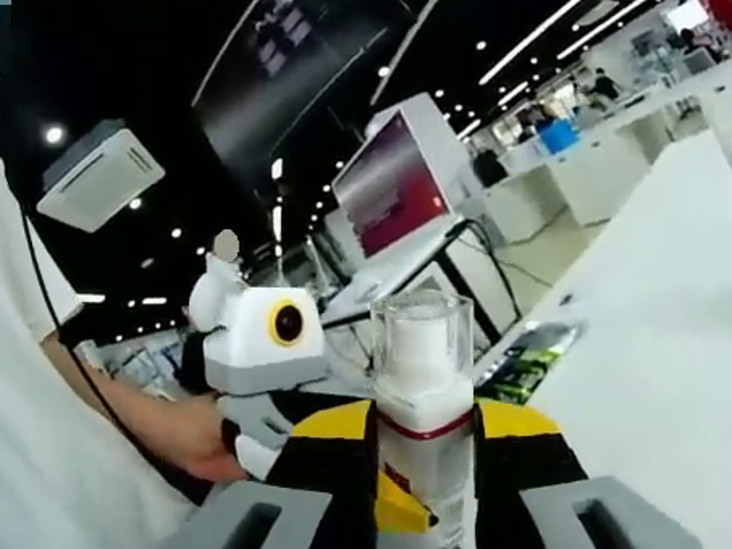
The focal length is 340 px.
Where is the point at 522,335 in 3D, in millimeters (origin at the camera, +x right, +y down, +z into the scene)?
(225, 91, 455)

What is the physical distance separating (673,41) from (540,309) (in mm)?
5517

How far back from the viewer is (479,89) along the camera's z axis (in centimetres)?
453.6

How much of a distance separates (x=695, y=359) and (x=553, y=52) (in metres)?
5.63

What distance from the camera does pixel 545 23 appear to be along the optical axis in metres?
3.50

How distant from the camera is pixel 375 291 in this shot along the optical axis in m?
0.53

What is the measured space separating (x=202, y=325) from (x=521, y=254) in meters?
3.48

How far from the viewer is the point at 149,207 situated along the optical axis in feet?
10.99

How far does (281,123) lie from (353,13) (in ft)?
0.93

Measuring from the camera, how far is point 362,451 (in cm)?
8.0

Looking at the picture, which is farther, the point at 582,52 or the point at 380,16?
the point at 582,52

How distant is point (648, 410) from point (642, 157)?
2.80 metres

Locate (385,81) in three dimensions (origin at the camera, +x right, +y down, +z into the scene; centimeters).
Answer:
(17.3, -253.3, 399.4)

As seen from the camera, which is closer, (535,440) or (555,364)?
(535,440)

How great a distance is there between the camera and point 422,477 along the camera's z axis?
0.10 metres

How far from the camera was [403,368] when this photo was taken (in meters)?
0.10

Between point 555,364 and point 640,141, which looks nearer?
point 555,364

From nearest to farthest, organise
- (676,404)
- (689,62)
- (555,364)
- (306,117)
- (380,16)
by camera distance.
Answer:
(676,404) → (555,364) → (380,16) → (306,117) → (689,62)

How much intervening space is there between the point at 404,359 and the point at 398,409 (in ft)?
0.05

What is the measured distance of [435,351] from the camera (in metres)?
0.09

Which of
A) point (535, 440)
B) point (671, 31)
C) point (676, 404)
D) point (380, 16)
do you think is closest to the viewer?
point (535, 440)

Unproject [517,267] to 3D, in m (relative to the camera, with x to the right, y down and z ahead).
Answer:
(1.417, -0.060, 2.985)

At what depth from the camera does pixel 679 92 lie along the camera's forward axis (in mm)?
1486
